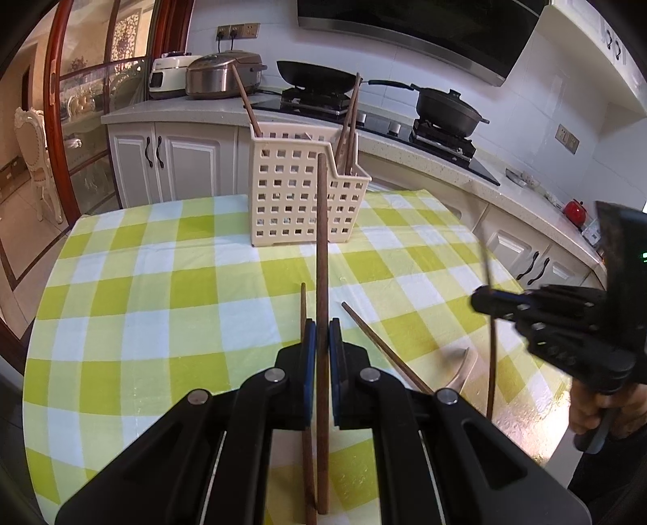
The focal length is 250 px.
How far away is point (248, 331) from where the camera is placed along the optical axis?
233 mm

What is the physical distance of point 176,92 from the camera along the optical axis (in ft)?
2.605

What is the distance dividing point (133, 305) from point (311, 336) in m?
0.234

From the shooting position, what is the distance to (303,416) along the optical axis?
0.066 meters

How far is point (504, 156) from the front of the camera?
88.8 cm

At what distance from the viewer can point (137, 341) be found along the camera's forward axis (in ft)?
0.628

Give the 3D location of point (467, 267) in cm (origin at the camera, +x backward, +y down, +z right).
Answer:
(-38.6, 0.4, 25.4)

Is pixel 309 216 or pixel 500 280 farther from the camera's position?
pixel 500 280

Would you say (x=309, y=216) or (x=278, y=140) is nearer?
(x=278, y=140)

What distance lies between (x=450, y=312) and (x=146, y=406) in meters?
0.365

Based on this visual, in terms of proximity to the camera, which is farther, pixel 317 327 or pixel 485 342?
pixel 485 342

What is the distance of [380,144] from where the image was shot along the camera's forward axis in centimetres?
53.3

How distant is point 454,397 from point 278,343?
0.623 feet

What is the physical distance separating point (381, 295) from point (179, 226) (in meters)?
0.302

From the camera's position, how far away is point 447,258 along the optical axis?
39.3 centimetres

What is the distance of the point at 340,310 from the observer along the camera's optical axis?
0.898 ft

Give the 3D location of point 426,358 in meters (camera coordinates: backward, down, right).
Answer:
(-0.245, 0.103, 0.115)

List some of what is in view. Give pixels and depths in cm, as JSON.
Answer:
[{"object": "checked tablecloth", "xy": [162, 291], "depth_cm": 24.1}, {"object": "cream slotted utensil basket", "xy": [297, 194], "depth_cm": 28.1}]
